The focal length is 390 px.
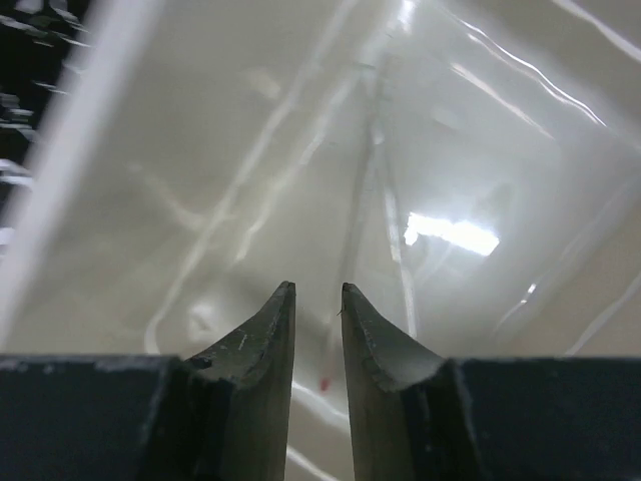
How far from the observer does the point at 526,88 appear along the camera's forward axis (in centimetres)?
20.2

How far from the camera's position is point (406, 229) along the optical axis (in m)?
0.23

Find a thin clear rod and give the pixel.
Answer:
(360, 215)

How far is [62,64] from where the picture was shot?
23.8cm

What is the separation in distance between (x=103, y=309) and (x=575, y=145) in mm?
309

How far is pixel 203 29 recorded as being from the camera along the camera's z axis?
0.22 m

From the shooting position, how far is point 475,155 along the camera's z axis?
213 mm

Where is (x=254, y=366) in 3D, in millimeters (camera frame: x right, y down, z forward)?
(-13, 23, 76)

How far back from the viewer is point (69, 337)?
0.919ft

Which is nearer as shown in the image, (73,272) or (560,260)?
(560,260)

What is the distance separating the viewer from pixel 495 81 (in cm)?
20.3

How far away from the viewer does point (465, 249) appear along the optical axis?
0.735ft

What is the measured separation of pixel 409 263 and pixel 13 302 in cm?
28.2

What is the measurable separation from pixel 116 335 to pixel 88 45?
0.19 meters

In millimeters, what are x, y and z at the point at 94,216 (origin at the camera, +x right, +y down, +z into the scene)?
(-152, -18, 257)

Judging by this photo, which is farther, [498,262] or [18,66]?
[18,66]

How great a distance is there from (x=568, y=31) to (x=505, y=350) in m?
0.17
